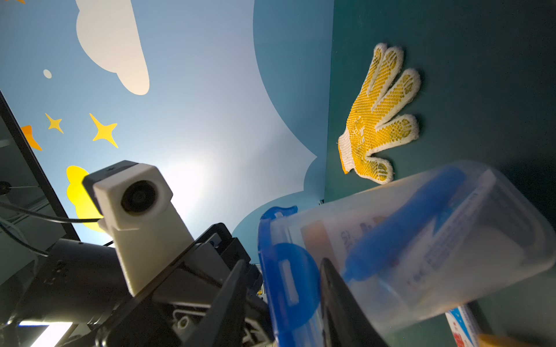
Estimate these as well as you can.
In the tool frame, what is the left/right and up/down move toward the yellow glove in meters?

0.132 m to the right, 0.016 m up

Tell me the along-axis distance from the gripper's tips to the yellow glove. (in meters)

0.203 m

